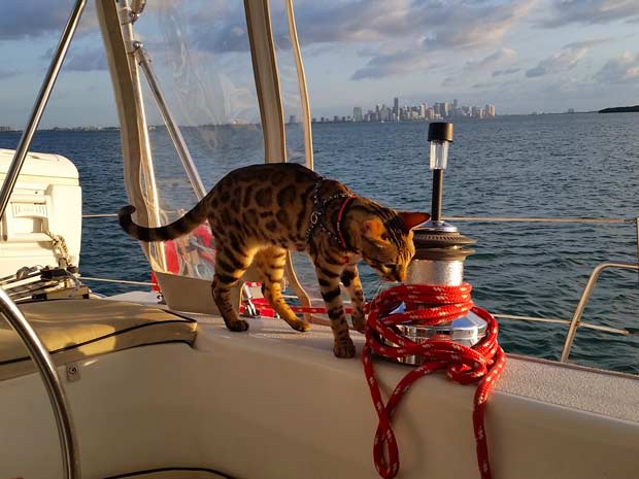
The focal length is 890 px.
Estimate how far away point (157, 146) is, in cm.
165.0
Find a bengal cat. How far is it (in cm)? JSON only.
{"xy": [295, 225], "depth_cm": 145.9}
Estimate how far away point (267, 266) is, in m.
1.585
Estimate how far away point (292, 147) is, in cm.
163.6
